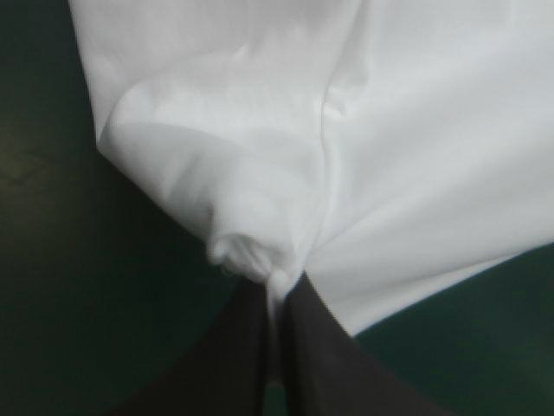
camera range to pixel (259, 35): 16.9 cm
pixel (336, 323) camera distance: 8.7 cm
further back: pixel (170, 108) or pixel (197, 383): pixel (170, 108)
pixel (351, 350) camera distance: 7.7 cm
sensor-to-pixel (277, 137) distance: 16.7 cm
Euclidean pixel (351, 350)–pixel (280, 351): 3.1 cm
